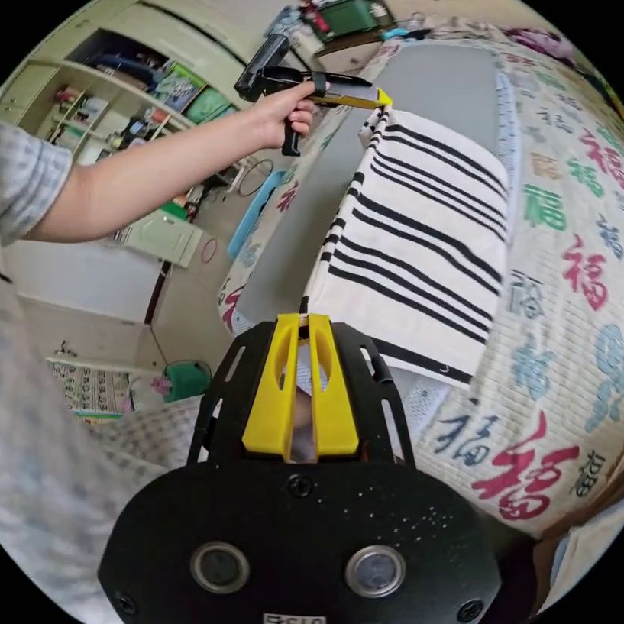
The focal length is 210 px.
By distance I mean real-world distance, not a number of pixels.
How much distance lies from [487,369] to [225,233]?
1.843 meters

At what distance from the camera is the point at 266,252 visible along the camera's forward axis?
0.461m

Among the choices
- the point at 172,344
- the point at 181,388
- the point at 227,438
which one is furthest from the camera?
the point at 172,344

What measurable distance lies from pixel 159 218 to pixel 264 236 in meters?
1.667

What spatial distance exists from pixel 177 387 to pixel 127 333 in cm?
134.1

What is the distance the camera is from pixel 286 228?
0.449m

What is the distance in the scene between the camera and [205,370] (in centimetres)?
134.7

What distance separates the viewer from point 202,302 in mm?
1578

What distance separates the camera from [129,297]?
193.5 centimetres

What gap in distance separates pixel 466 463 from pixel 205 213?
2525mm

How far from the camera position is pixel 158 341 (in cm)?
198.0

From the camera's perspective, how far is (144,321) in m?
2.189

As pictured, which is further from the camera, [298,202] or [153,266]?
[153,266]

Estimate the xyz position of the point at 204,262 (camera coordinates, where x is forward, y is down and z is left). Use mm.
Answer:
(1697, -437, 928)

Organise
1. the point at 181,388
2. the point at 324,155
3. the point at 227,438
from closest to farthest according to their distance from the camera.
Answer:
the point at 227,438 < the point at 324,155 < the point at 181,388

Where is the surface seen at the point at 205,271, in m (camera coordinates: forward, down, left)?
(1.649, -0.345, 0.883)

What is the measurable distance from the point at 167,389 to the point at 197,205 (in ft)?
6.550

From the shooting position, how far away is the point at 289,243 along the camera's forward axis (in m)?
0.430

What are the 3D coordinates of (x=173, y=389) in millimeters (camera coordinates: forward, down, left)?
(1106, 469, 851)

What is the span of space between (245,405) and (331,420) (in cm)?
3.0

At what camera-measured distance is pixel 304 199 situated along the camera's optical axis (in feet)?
1.458

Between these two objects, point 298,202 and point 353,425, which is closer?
point 353,425

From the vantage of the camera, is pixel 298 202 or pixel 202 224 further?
pixel 202 224
